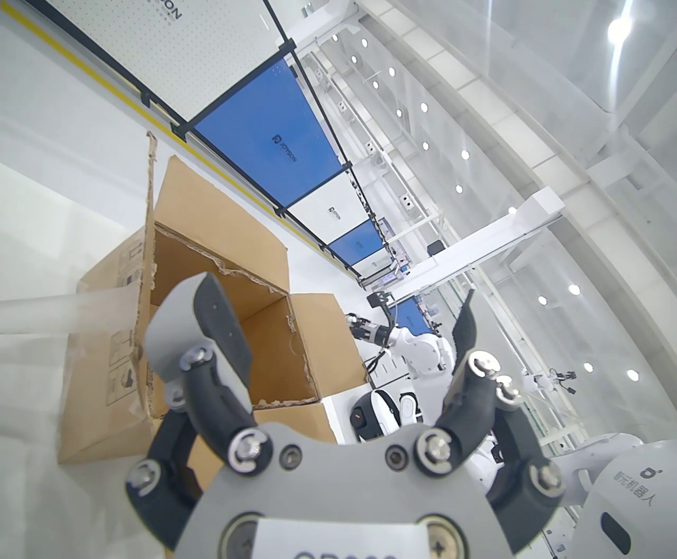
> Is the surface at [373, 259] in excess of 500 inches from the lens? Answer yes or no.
no
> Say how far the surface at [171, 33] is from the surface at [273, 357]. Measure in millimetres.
2201 millimetres
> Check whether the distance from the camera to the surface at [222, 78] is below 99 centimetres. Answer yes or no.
no
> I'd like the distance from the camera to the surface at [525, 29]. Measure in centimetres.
493.2 centimetres
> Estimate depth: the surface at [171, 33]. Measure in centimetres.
147.0 centimetres
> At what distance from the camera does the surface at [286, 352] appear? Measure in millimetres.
506 millimetres
